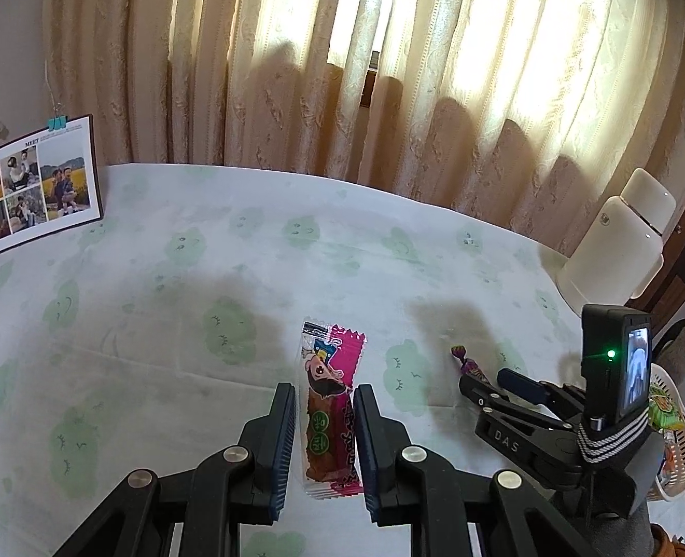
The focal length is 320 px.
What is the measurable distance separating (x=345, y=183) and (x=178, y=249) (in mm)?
225

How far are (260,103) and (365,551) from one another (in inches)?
36.03

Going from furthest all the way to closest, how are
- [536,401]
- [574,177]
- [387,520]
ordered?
[574,177], [536,401], [387,520]

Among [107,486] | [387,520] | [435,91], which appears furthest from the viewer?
[435,91]

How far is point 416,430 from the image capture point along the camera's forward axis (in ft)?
0.711

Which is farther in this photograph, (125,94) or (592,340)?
(125,94)

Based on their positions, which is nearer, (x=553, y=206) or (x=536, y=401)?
(x=536, y=401)

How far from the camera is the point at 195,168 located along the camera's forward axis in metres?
0.383

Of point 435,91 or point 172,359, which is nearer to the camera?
point 172,359

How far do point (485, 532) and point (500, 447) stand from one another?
124 mm

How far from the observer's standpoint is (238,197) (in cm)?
38.8

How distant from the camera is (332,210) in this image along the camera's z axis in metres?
0.403

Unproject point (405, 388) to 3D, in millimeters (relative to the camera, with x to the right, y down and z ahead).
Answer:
(52, 87, 244)

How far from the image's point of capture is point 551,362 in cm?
30.0

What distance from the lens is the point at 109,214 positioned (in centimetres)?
33.1

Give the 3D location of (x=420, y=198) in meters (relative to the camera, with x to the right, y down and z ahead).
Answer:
(0.239, -0.246, 0.937)

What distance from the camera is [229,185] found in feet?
1.269

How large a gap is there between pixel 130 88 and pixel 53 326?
0.800 metres

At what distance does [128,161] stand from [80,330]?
0.821 metres

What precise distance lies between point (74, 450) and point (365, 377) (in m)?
0.234

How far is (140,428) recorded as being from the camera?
169 millimetres

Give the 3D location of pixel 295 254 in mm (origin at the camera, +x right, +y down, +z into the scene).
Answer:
(-50, -26, 336)

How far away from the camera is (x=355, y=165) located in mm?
894
